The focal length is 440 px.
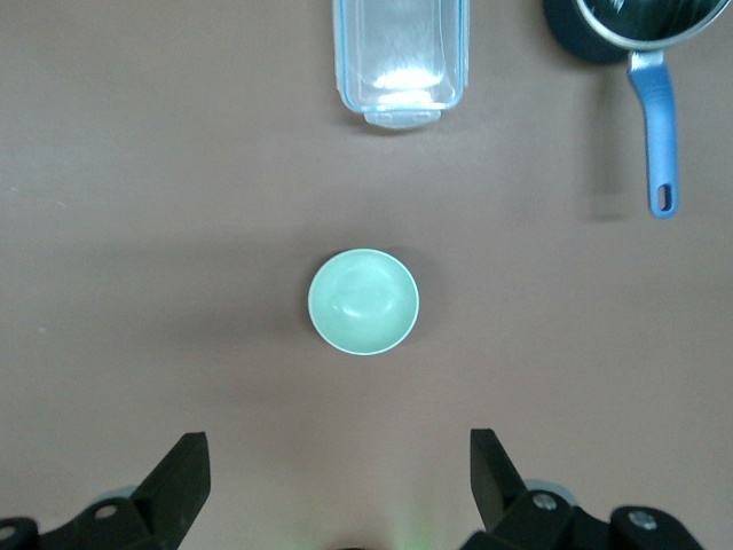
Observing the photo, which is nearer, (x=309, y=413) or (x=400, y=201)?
(x=400, y=201)

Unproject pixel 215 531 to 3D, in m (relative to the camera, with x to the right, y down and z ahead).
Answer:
(-0.231, 0.382, 0.660)

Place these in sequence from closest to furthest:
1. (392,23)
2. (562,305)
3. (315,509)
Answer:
(392,23), (562,305), (315,509)

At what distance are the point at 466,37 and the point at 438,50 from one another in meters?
0.034

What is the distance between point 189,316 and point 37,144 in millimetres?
280

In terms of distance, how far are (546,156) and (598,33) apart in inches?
5.46

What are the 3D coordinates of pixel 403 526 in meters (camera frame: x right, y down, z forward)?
(0.051, 0.374, 0.660)

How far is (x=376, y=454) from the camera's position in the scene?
2.077 ft

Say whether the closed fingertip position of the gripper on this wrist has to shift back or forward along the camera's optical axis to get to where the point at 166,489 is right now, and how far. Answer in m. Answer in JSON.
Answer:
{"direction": "back", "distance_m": 0.045}

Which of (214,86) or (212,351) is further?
(212,351)

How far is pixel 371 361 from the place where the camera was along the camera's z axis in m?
0.607

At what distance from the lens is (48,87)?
530mm

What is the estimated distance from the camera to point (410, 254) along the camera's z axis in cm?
57.9

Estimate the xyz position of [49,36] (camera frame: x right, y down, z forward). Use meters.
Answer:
(-0.376, -0.283, 0.518)

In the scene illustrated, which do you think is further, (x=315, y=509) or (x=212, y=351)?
(x=315, y=509)

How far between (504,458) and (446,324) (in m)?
0.474

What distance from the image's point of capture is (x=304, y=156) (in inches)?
21.60

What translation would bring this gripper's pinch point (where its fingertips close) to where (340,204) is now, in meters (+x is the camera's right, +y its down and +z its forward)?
(-0.026, -0.152, 0.401)

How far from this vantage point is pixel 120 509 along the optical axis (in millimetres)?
105

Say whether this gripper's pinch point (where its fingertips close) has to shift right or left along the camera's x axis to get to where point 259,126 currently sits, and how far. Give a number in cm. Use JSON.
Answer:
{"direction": "left", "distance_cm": 12.4}

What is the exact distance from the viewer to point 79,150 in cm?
54.6

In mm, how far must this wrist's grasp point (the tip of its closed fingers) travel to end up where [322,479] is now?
536

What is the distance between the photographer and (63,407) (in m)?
0.618

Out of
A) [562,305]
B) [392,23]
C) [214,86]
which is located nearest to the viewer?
[392,23]

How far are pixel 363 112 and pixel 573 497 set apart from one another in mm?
620

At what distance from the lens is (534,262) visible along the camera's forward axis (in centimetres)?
57.7

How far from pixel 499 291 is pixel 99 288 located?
0.532m
